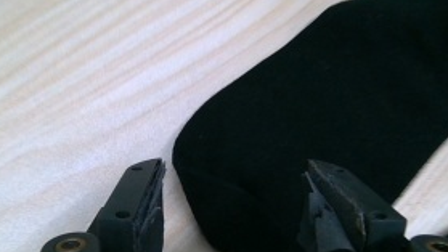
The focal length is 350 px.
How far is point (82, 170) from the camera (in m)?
0.137
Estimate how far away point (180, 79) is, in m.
0.155
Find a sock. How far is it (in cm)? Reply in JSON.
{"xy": [423, 48], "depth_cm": 16.9}
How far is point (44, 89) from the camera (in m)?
0.147
